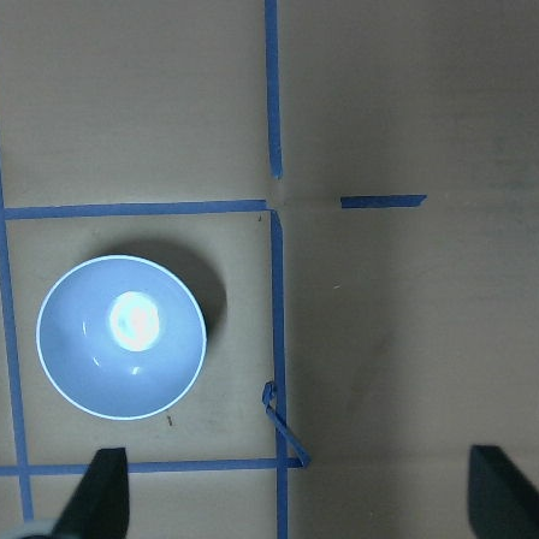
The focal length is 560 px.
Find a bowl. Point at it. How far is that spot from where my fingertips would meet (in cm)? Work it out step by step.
Where the fingertips would meet: at (301, 452), depth ≈ 16.0 cm
Bowl: at (119, 327), depth ≈ 49.1 cm
Forward = object depth - fingertip depth = 49.1 - 16.0 = 33.1 cm
Right of the fingertips ≈ -13.6 cm
Down from the fingertips ≈ 1.1 cm
Total distance = sqrt(forward^2 + right^2 + down^2) = sqrt(33.1^2 + (-13.6)^2 + 1.1^2) = 35.8 cm
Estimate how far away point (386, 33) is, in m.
0.46
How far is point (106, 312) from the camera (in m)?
0.49
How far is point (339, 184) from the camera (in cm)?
47.8
